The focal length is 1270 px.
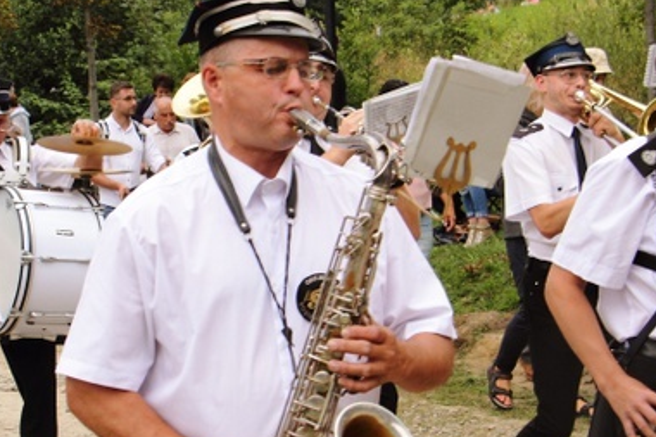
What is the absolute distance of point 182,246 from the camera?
2979mm

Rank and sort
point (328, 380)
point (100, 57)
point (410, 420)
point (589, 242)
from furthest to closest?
point (100, 57) > point (410, 420) > point (589, 242) > point (328, 380)

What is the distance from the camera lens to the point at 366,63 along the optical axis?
1979 cm

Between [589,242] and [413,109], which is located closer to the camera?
[413,109]

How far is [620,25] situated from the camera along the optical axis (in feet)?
52.1

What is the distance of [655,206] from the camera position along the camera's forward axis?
3755 mm

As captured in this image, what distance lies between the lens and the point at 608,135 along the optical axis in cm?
636

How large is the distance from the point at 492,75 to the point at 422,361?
71 cm

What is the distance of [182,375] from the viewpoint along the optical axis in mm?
2968

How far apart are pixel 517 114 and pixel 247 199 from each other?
0.67m

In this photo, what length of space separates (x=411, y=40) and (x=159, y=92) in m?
8.05

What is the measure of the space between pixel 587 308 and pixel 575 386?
2.14m

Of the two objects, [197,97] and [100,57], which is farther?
[100,57]

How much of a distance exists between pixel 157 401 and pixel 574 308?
145 centimetres

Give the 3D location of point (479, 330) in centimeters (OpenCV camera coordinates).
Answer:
(132, 98, 1114)

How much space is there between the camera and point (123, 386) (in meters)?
2.96

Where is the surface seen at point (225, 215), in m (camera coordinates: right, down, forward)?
(-0.25, -0.01, 3.04)

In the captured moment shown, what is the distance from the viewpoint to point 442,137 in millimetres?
3023

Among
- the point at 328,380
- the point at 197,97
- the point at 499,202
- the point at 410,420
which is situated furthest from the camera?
the point at 499,202

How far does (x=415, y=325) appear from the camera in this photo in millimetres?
3233

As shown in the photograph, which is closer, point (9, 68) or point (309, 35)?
point (309, 35)

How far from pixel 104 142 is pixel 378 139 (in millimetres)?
5507

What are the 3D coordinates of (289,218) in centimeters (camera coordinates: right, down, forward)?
(-10, 0, 312)
